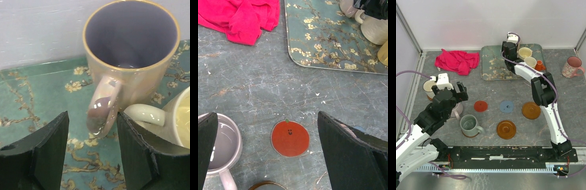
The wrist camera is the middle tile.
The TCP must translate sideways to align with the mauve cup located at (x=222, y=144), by 89 millimetres to the left.
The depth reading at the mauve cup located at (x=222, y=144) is 343 millimetres.
